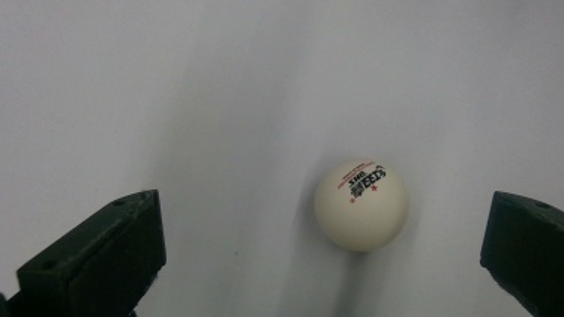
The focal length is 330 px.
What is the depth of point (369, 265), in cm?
16.1
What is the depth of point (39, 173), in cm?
19.9
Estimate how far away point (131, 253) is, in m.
0.072
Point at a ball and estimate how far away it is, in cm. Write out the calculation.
Pixel: (362, 205)
Edges: (322, 228), (401, 182)
Apparent span = √((401 - 322)² + (228 - 182)²) = 91 px
True span ≈ 3.8 cm
Distance from the camera = focal length × true span / apparent span = 330 × 3.8 / 91 = 13.8 cm
